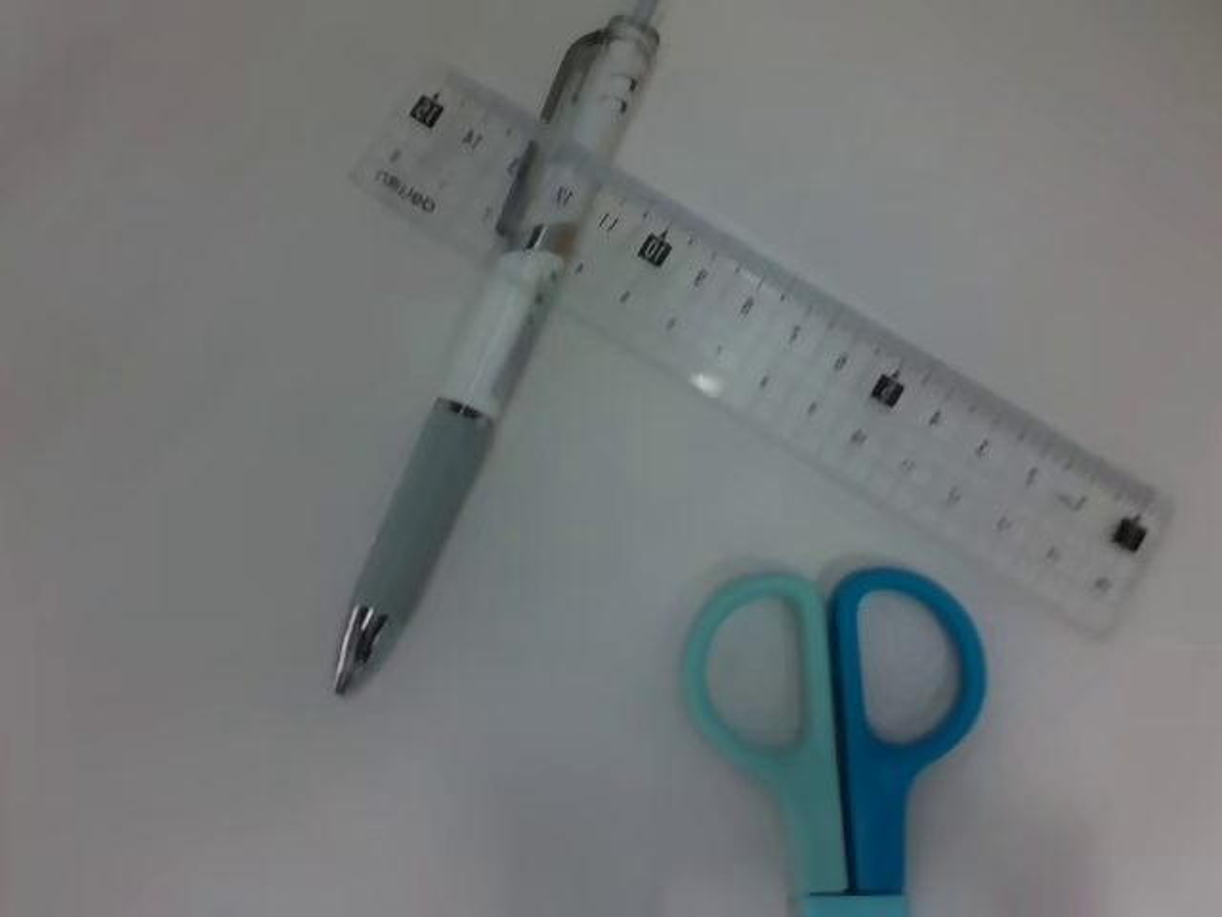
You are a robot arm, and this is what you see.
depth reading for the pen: 224 mm
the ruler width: 29 mm
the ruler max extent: 162 mm
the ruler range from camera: 214 mm
